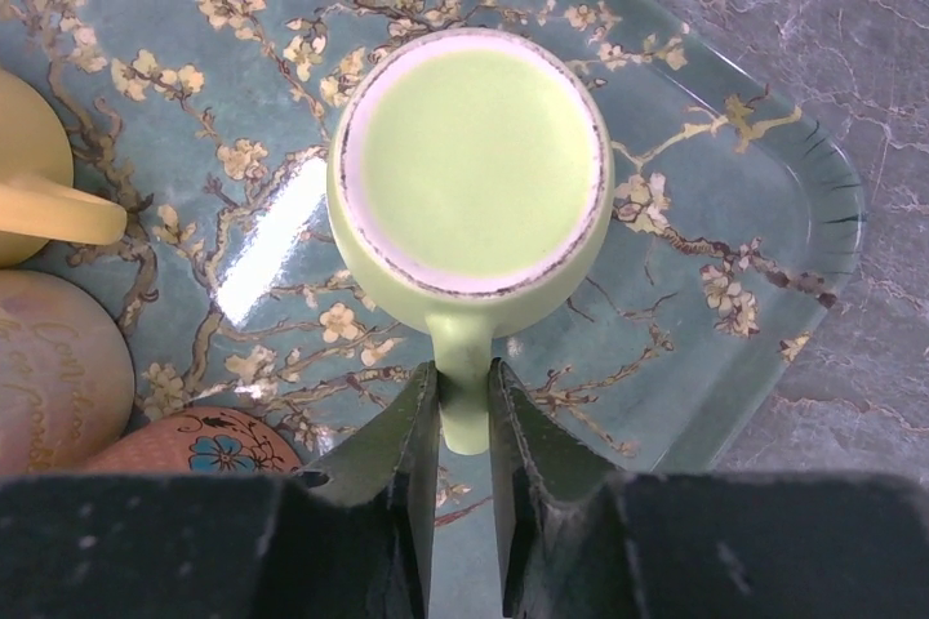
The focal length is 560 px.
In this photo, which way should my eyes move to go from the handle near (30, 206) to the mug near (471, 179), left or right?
right
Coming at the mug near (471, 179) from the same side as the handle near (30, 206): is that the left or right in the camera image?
left
